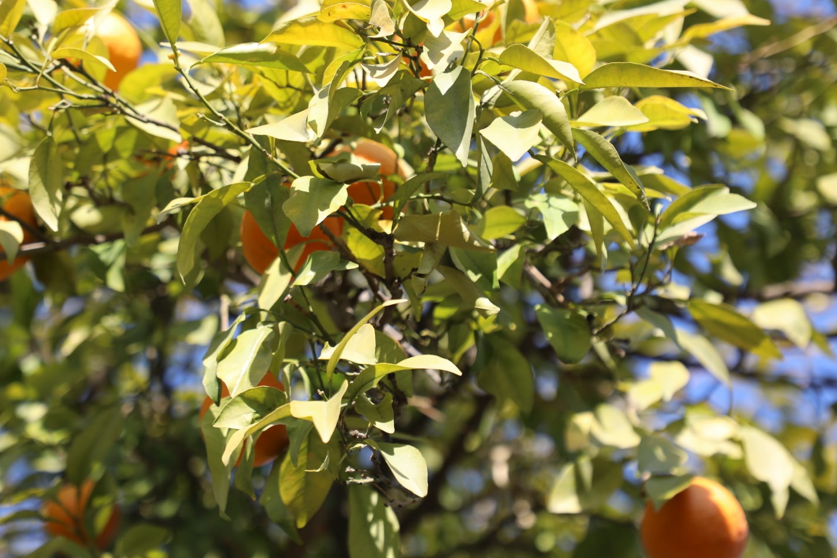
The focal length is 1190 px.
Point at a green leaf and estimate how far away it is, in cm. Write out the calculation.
Pixel: (643, 77)
Edges: (584, 77), (728, 89)
Size in the image = sqrt((728 - 584)**2 + (89 - 77)**2) = 144 px
Real size ~ 8.1 cm
Distance = focal length * real size / size in the image = 1190 * 8.1 / 144 = 66.9 cm
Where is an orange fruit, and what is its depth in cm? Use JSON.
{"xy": [2, 265], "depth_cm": 93.8}
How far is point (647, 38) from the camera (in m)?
0.833
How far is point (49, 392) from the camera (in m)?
1.137
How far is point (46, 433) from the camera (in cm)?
109.8
